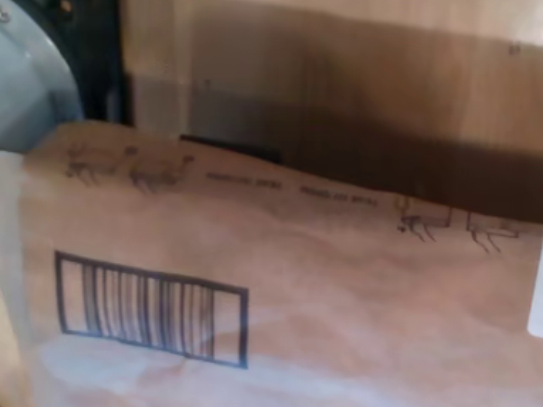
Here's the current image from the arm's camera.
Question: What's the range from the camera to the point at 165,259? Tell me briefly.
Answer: From the viewpoint of this photo, the point at 165,259 is 12.2 in away.

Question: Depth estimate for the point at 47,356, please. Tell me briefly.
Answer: In camera coordinates, the point at 47,356 has a depth of 14.1 in.

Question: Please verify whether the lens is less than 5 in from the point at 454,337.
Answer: no

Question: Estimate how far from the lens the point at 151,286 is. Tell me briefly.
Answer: Measured from the camera, the point at 151,286 is 12.5 in away.

